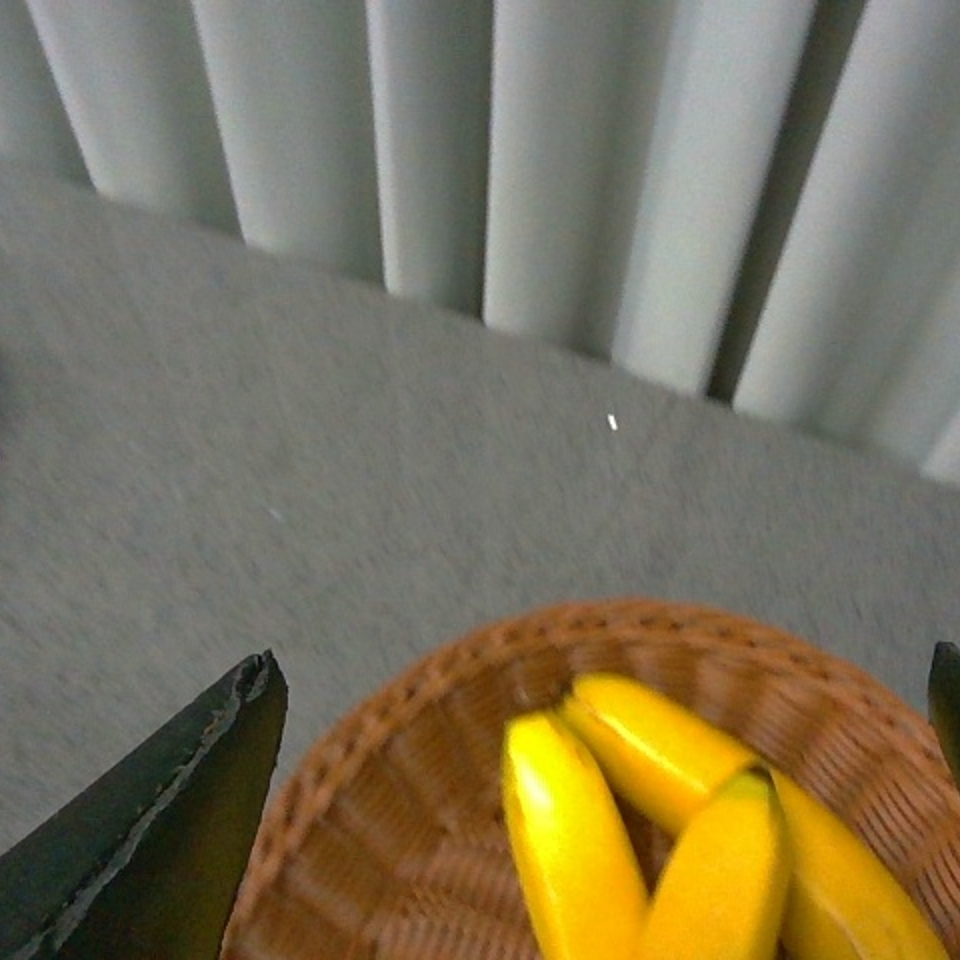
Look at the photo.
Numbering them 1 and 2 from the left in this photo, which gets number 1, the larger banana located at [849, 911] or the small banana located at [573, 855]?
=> the small banana
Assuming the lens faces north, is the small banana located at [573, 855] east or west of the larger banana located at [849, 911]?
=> west
